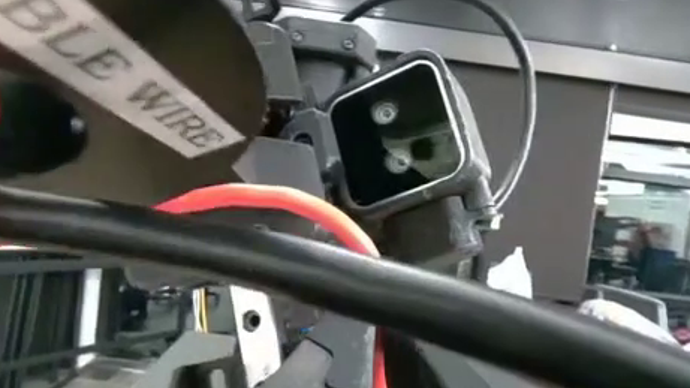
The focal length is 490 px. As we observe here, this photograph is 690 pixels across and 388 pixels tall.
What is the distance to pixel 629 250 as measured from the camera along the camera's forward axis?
141.58 inches

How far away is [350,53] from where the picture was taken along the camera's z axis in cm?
24.3

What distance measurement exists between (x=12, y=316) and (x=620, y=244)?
12.845ft

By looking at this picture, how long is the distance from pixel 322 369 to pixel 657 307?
2927 millimetres

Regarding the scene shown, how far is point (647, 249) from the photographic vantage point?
3.59 metres

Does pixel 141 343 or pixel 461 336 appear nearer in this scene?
pixel 461 336

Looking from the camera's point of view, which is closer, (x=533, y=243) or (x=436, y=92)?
(x=436, y=92)

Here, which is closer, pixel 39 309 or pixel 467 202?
pixel 467 202

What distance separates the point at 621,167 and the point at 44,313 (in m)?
3.90

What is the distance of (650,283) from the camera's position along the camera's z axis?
3.56 m

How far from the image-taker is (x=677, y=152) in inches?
140.34

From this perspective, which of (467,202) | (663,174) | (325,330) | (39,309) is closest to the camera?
(325,330)

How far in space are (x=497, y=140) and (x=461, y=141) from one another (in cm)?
324.2

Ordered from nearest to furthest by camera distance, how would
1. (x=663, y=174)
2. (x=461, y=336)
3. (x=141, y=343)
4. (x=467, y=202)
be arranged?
1. (x=461, y=336)
2. (x=467, y=202)
3. (x=141, y=343)
4. (x=663, y=174)

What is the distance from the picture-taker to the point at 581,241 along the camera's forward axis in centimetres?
328.9

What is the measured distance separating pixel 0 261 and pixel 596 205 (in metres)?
3.54

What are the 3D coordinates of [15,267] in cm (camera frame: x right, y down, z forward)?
(-159.9, 35.5, 227.5)

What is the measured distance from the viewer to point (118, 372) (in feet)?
9.82

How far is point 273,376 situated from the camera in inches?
2.46

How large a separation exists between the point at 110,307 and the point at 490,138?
8.850 feet

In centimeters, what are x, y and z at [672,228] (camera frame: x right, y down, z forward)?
(241.0, 25.5, 357.6)

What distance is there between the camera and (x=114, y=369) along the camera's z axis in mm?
3005

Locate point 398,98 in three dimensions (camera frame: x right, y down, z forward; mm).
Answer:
(19, -33, 172)
